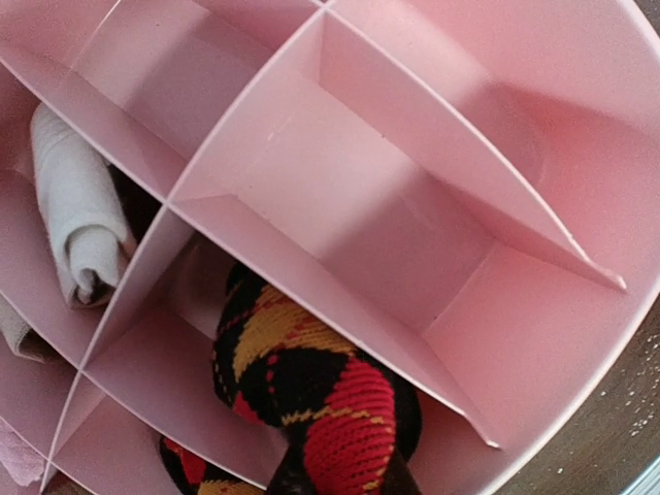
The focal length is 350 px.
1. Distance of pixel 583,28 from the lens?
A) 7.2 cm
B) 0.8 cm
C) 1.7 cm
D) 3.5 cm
A) 7.2 cm
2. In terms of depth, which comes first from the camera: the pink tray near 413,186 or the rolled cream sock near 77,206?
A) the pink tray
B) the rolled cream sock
B) the rolled cream sock
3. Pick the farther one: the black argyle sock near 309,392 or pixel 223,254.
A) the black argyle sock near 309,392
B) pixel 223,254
B) pixel 223,254
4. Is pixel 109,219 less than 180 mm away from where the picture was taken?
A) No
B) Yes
B) Yes
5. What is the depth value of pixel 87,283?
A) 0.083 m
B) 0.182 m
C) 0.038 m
A) 0.083 m
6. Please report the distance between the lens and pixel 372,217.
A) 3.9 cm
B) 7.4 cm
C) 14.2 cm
C) 14.2 cm
